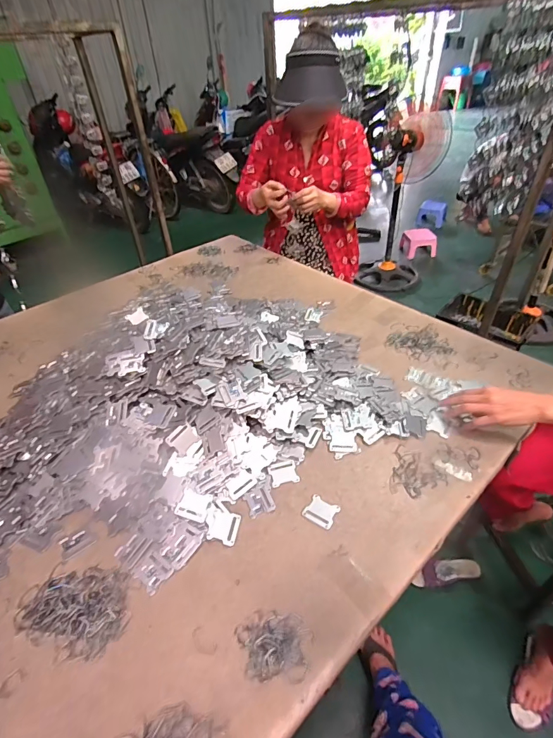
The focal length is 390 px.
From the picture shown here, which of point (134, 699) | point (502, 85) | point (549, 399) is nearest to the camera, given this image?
point (134, 699)

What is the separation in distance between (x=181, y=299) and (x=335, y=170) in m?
0.73

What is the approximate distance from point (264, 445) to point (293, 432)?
0.06 meters

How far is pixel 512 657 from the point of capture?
1063 millimetres

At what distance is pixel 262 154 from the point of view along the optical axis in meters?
1.39

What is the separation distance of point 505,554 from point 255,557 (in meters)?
1.03

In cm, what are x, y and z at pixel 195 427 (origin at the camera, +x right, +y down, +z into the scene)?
(-14.4, 10.5, 69.3)

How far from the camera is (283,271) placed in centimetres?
128.7

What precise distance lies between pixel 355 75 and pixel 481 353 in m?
1.41

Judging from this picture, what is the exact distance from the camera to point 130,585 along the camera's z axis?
1.770 feet

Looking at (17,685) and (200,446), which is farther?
(200,446)

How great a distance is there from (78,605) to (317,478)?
387mm

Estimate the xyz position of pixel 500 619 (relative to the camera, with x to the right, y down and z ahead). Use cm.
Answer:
(64.5, 72.2, 111.7)

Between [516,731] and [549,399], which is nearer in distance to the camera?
[549,399]

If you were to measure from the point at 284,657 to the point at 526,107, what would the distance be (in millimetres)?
1554

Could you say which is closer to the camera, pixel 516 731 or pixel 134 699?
pixel 134 699

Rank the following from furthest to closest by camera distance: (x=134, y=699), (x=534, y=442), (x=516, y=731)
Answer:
(x=516, y=731) → (x=534, y=442) → (x=134, y=699)

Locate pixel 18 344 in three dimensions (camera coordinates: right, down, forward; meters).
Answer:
(-0.690, -0.065, 1.037)

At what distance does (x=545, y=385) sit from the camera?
2.690 ft

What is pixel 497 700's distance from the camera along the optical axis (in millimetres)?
1003

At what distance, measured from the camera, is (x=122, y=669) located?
471mm

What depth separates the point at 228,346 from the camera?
2.456 feet

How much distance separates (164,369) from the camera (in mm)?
731
